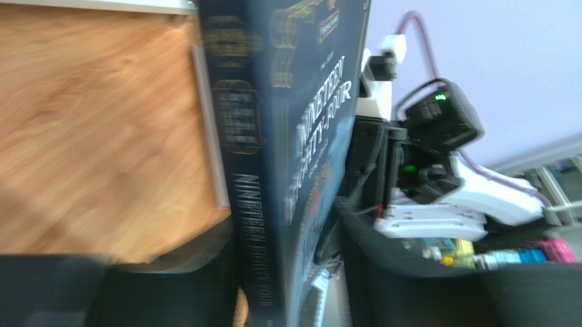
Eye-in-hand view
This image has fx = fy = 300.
Quick sanity check: is the dark blue book at (283, 44) closer than 43 millimetres to the end effector tips? True or false? false
